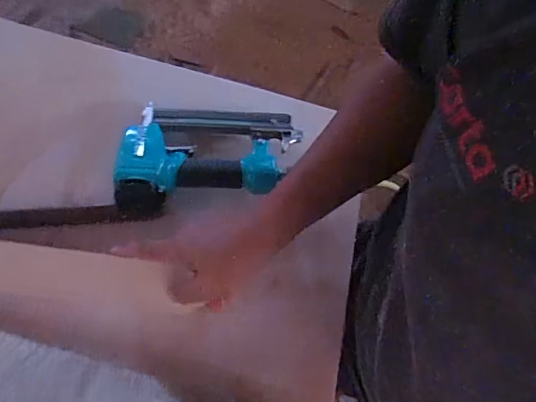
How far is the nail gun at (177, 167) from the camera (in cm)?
58.4
